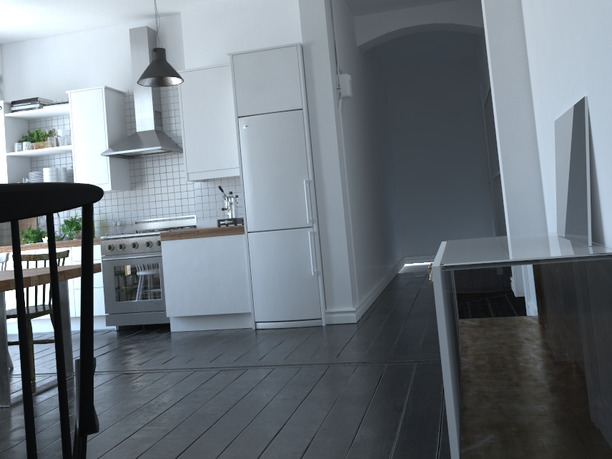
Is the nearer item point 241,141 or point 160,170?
point 241,141

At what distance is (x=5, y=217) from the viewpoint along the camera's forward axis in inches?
31.7

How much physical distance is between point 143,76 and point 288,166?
1397 mm

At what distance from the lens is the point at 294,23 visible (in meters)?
5.92

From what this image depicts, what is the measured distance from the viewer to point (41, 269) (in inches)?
170

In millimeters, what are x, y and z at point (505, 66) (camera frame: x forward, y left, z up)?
(3495, -1135, 926)

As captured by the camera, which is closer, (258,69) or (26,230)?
(258,69)

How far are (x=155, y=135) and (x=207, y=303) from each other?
5.86 ft

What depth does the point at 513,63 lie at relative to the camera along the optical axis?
348 cm

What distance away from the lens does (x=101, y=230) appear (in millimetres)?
6658

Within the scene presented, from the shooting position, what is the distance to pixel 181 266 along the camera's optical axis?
18.2 ft

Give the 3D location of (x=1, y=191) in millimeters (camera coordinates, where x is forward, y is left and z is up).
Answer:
(789, 380, 47)

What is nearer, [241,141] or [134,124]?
[241,141]

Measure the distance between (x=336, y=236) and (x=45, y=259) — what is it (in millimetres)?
2254

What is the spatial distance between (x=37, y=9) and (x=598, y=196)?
5.55m

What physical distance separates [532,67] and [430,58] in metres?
6.36

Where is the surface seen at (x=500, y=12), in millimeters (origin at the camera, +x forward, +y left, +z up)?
(3486, -1108, 1236)

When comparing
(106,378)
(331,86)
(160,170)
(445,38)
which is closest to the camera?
(106,378)

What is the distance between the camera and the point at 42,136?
6.67m

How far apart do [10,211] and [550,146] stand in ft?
8.92

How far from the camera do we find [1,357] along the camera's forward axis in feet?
12.0

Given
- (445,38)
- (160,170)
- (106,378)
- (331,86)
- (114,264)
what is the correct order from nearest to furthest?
1. (106,378)
2. (331,86)
3. (114,264)
4. (160,170)
5. (445,38)

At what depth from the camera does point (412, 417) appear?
2848mm
